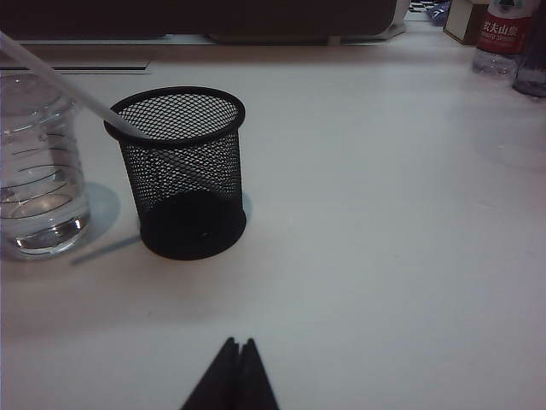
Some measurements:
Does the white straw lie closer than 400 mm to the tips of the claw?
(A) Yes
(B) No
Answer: A
